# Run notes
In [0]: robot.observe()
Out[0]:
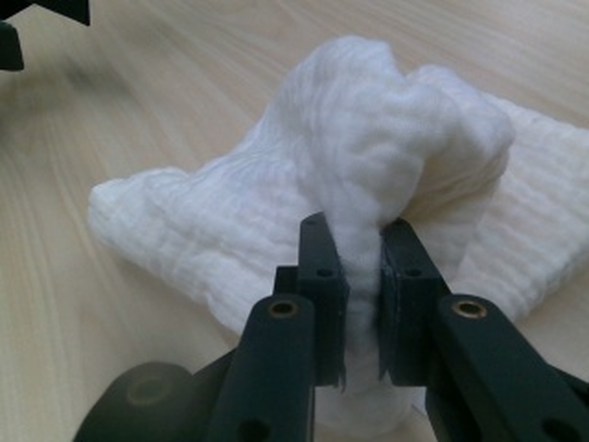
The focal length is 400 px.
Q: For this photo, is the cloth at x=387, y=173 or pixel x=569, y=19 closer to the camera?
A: The cloth at x=387, y=173
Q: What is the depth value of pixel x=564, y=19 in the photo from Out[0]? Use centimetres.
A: 19.6 cm
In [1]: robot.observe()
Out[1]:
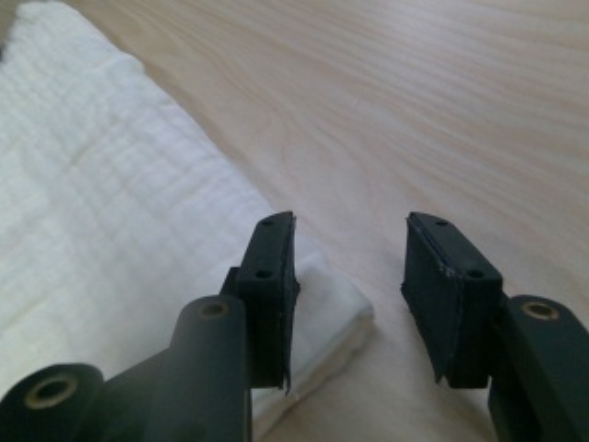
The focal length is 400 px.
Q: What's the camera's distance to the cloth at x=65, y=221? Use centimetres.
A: 15.4 cm
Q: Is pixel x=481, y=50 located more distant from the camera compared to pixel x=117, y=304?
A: Yes
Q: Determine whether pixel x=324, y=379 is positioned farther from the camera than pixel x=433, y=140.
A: No
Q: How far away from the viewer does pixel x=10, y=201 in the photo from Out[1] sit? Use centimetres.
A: 17.0 cm
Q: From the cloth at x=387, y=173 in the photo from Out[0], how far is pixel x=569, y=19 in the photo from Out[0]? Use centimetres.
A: 18.1 cm
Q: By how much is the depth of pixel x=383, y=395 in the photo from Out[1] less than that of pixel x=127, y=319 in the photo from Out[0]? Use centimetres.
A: 6.9 cm
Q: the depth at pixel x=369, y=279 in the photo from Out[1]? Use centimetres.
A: 12.2 cm
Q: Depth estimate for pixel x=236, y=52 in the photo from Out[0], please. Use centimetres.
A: 26.3 cm
